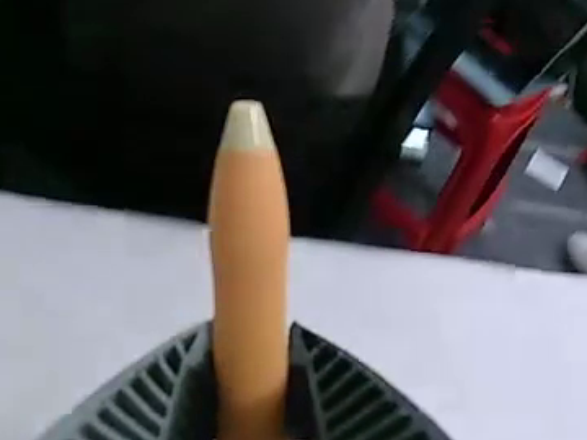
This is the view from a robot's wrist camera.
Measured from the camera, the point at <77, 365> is 42cm away.
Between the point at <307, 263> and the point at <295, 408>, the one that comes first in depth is the point at <295, 408>.
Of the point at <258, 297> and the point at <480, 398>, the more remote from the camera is the point at <480, 398>.
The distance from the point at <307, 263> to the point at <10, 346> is 20cm.
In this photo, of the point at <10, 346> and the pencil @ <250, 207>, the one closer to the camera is the pencil @ <250, 207>.
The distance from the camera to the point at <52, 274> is 45cm.
